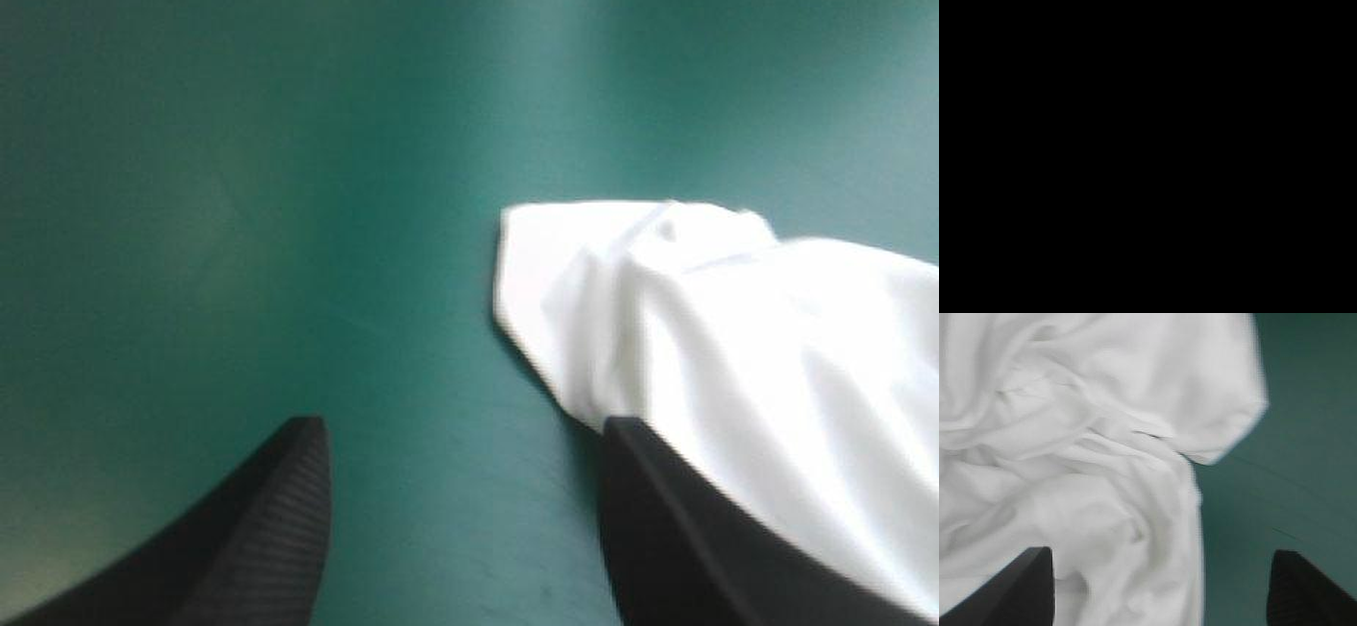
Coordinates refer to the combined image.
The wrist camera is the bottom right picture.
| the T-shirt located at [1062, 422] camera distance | 9.5 inches |
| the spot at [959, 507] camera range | 10.5 inches |
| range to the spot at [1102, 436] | 9.8 inches |
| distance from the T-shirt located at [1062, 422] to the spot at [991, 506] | 2.5 inches |
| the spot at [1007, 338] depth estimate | 8.8 inches |
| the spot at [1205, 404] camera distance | 10.2 inches |
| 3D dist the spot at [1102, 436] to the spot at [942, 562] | 4.2 inches |
